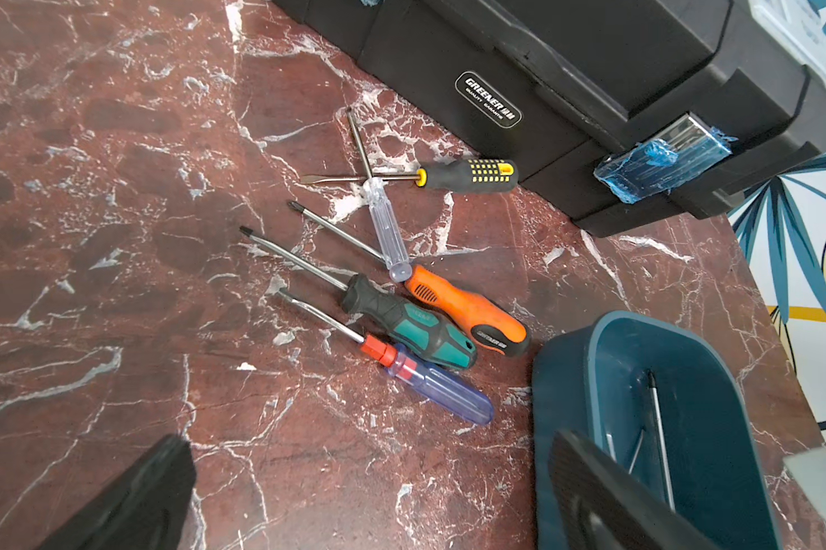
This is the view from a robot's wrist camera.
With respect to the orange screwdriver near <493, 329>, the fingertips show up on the left side of the frame.
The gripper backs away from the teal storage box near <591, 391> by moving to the left.
